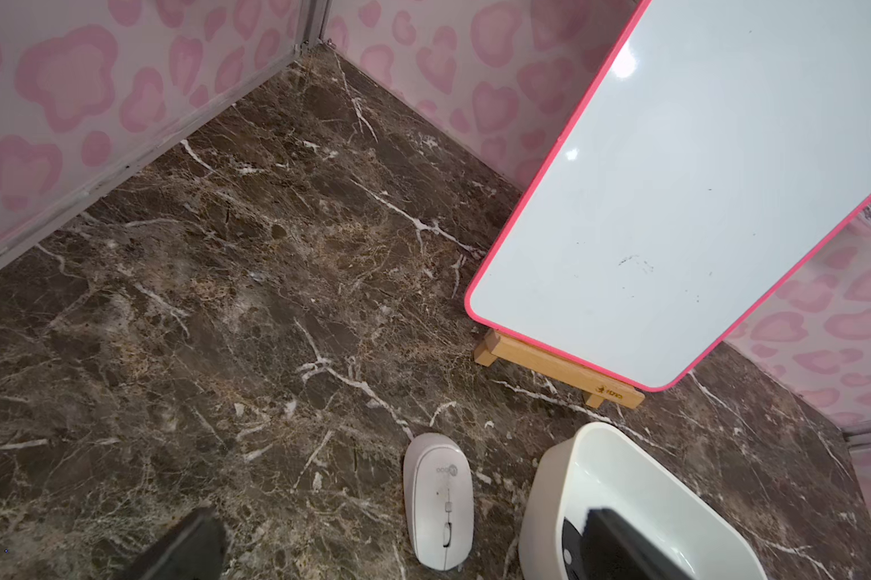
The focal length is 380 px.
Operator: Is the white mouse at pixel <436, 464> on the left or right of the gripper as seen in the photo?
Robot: right
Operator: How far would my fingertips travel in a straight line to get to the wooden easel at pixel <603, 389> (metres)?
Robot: 0.372
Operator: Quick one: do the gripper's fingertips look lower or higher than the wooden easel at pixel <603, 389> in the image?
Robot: lower
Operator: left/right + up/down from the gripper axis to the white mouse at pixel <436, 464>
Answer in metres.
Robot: right: 0.027; down: 0.161
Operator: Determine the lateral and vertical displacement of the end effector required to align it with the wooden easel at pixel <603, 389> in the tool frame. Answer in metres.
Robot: right: 0.210; down: 0.162
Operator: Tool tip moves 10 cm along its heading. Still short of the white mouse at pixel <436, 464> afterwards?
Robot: yes
